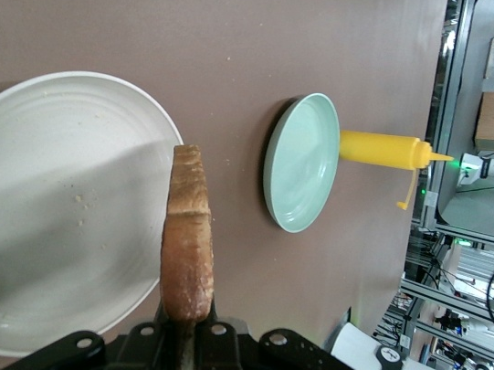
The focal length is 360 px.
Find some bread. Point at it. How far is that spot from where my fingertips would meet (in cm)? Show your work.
Where the fingertips would meet: pixel (189, 302), depth ≈ 16.4 cm
Bread: pixel (186, 281), depth ≈ 11.6 cm
Forward = object depth − fingertip depth = 11.6 − 16.4 = -4.8 cm
Right of the fingertips ≈ 0.2 cm
Down from the fingertips ≈ -2.5 cm
Total distance = √(forward² + right² + down²) = √((-4.8)² + 0.2² + (-2.5)²) = 5.4 cm
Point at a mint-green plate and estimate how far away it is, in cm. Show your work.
Pixel: (304, 142)
Edge pixels: (287, 230), (314, 94)
Span in pixels = √((314 − 287)² + (230 − 94)²) = 139 px
Real span ≈ 19.6 cm
Depth = focal length × real span ÷ span in pixels = 360 × 19.6 ÷ 139 = 50.8 cm
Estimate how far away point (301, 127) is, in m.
0.513
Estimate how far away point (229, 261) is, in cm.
44.6
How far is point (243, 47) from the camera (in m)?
0.390
